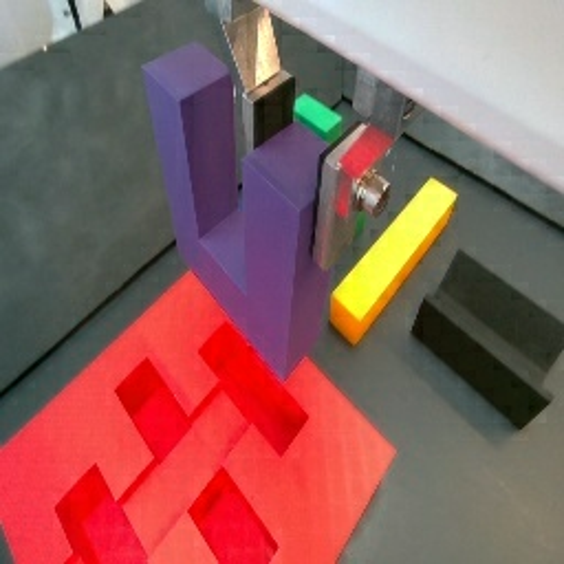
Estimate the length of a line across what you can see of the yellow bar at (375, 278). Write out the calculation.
Actual size ≈ 20.1 cm
Endpoints: (336, 328), (448, 188)
Size in pixels = √((448 − 336)² + (328 − 188)²) = 179 px
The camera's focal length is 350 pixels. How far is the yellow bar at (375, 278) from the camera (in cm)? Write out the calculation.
Depth = focal length × actual size / size in pixels = 350 × 20.1 / 179 = 39.3 cm
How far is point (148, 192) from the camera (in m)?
0.426
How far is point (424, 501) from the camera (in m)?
0.297
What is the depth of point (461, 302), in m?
0.383
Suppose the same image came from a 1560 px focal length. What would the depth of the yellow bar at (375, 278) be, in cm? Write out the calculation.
Depth = focal length × actual size / size in pixels = 1560 × 20.1 / 179 = 175.2 cm
